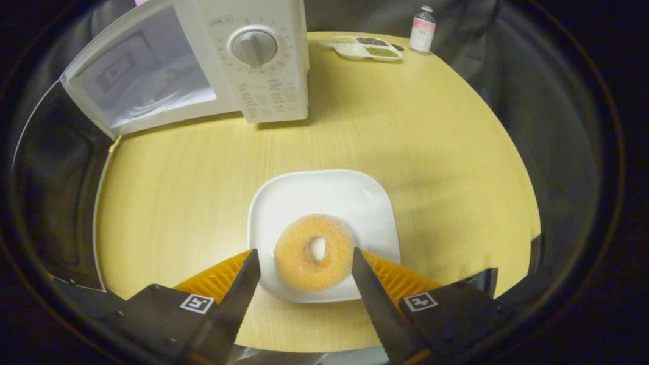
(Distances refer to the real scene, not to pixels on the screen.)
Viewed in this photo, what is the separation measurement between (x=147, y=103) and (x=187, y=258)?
28.9cm

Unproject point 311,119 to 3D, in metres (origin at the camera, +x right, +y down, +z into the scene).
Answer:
(-0.017, -0.095, 0.246)

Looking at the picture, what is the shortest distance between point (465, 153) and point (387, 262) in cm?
21.6

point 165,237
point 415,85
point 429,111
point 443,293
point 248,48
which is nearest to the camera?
point 443,293

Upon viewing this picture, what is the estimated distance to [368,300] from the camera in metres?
0.100

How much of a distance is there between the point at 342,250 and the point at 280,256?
5.4 centimetres

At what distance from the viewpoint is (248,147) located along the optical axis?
0.228 metres

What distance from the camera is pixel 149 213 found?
0.182 m

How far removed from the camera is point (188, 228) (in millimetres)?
179

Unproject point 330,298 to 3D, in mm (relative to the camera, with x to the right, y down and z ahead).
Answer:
(9, 121, 150)

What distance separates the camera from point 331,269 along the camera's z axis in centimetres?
15.0

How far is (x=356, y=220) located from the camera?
0.188 metres

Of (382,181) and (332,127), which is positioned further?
(332,127)

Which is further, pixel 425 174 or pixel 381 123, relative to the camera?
pixel 381 123

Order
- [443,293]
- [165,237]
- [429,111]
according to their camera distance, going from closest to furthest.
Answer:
[443,293], [165,237], [429,111]

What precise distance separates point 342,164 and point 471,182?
179 millimetres

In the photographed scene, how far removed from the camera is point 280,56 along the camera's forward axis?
0.141 meters

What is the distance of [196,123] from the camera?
0.822 feet

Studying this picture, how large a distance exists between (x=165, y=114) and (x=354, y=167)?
0.973 feet

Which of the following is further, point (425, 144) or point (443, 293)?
point (425, 144)

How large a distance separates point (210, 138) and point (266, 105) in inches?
4.17

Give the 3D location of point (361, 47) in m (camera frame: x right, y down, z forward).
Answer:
(0.092, -0.337, 0.328)

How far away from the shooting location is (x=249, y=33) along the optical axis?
10.7 cm
